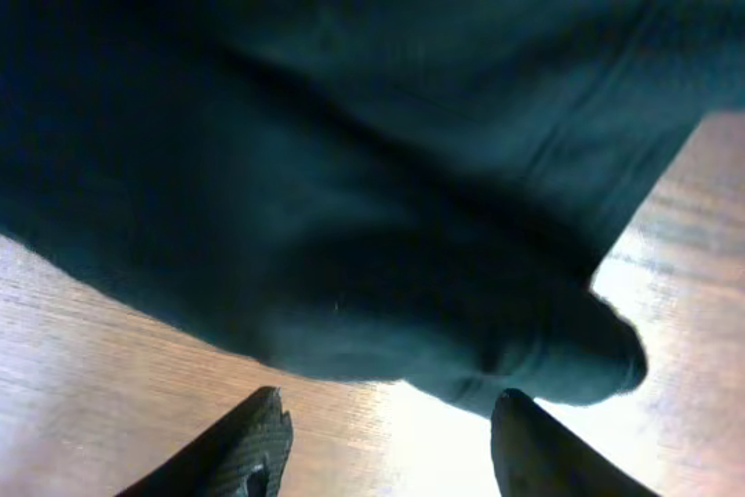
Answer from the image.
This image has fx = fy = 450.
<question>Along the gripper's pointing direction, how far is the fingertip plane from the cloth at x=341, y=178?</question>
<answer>0.041 m</answer>
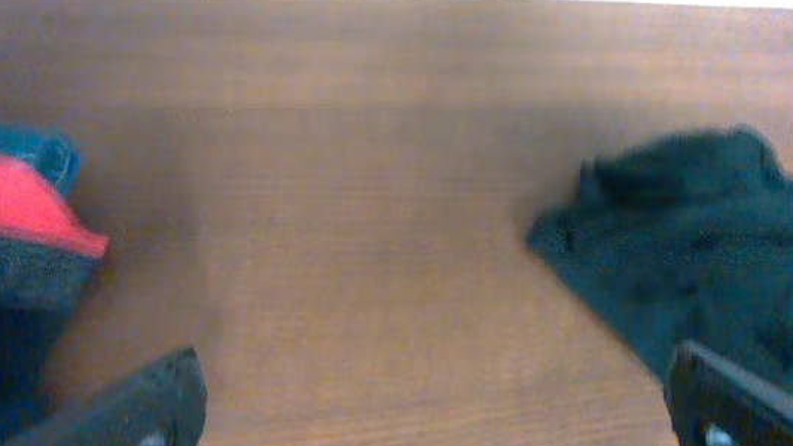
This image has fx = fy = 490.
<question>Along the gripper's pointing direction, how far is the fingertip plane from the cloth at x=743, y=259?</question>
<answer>0.229 m</answer>
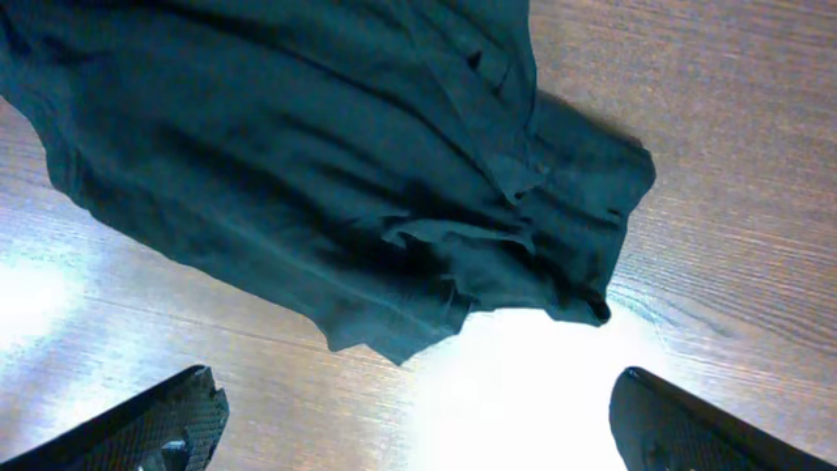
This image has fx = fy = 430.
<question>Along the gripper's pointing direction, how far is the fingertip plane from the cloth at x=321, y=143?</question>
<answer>0.198 m</answer>
